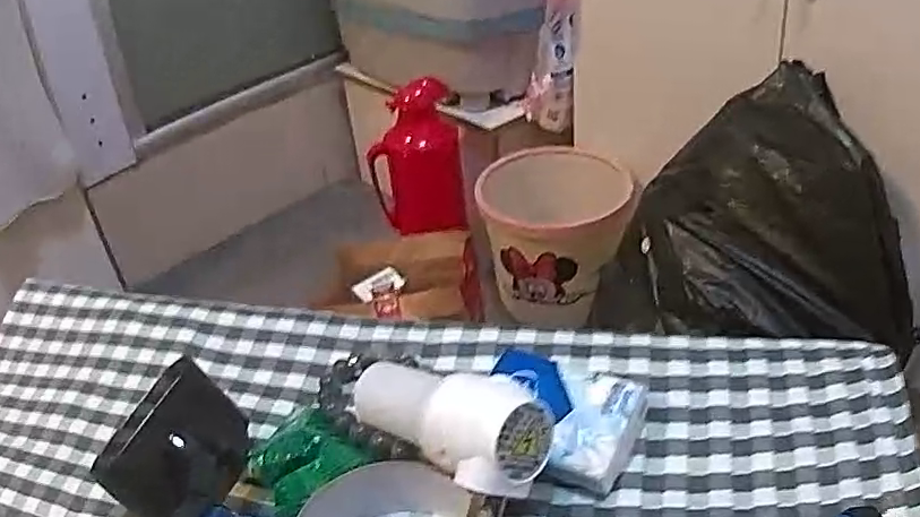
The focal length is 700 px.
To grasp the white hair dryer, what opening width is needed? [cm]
4cm
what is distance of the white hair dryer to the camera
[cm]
27cm
